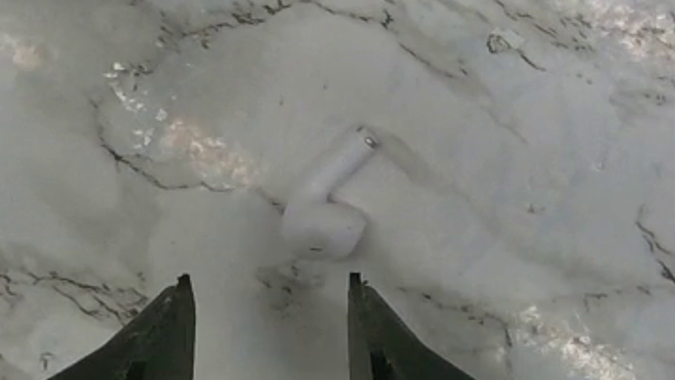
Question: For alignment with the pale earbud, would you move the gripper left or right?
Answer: right

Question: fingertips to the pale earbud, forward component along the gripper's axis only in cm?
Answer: 2.9 cm

